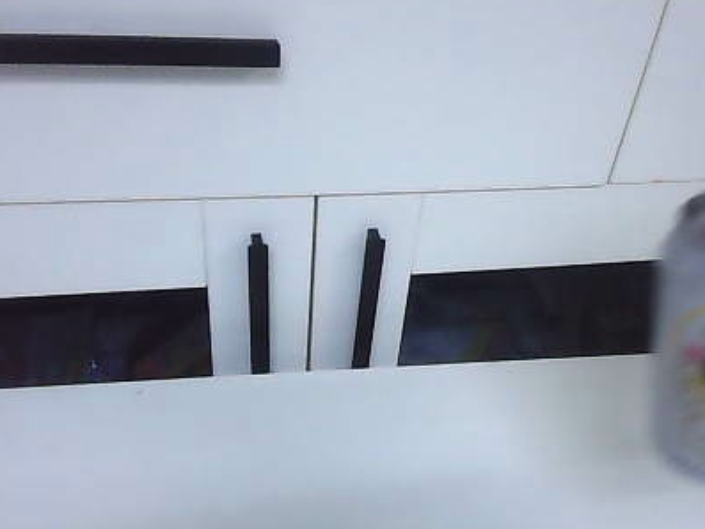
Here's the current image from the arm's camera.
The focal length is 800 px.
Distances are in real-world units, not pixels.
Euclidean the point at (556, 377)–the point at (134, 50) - 34.5 centimetres
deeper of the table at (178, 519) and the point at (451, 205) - the point at (451, 205)
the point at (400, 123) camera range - 49.2 centimetres
